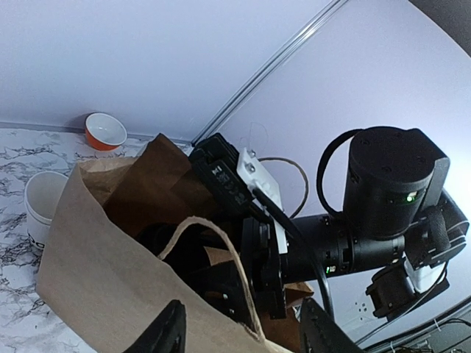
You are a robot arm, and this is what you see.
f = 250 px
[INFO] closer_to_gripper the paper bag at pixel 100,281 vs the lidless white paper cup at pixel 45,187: paper bag
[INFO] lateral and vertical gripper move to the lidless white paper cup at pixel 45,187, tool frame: left: 30.3 cm, down: 4.8 cm
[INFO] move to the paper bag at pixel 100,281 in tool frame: left: 12.7 cm, down: 7.3 cm, forward: 7.1 cm
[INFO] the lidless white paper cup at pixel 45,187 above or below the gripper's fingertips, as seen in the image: above
